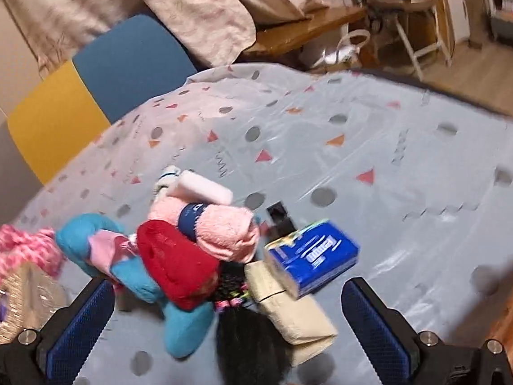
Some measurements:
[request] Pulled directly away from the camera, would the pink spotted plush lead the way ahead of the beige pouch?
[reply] Yes.
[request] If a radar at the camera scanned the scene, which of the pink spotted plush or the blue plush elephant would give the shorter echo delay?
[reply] The blue plush elephant.
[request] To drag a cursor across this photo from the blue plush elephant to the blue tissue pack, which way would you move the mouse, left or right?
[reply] Right.
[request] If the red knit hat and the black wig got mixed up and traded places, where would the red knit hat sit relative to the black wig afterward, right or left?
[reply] Right.
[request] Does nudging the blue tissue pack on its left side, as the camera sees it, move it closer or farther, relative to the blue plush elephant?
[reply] Farther.
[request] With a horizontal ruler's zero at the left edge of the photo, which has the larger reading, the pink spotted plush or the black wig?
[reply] The black wig.
